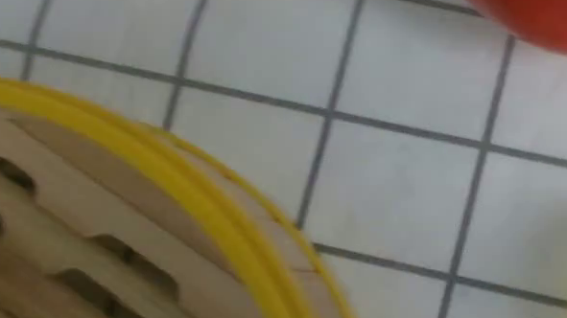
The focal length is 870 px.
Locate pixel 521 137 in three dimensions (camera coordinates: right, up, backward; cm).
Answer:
(7.1, 0.7, -25.4)

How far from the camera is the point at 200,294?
0.239 m

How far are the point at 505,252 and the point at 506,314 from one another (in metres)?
0.018

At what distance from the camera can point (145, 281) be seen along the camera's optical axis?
0.245 m

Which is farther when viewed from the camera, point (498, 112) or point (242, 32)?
point (242, 32)

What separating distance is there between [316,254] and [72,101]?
0.270ft

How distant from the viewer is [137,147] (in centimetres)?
21.0

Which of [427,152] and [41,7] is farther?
[41,7]

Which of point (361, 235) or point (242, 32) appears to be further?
point (242, 32)

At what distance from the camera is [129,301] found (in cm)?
24.5

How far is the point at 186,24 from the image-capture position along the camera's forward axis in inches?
11.39

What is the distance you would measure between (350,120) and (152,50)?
6.9cm

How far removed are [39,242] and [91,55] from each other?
0.234 ft

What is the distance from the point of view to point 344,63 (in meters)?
0.273

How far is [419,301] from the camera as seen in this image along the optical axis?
0.252 metres

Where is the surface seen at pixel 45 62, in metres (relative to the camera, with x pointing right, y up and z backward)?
(-0.076, 0.031, -0.300)

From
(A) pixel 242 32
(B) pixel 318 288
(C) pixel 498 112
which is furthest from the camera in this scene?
(A) pixel 242 32

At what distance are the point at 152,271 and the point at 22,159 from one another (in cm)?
4.8

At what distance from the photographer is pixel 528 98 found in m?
0.256

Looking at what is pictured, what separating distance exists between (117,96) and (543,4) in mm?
142

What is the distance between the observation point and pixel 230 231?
0.654ft

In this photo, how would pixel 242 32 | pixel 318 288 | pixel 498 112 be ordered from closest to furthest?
1. pixel 318 288
2. pixel 498 112
3. pixel 242 32

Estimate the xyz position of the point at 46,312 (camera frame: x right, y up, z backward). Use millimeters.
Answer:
(-64, -42, -249)
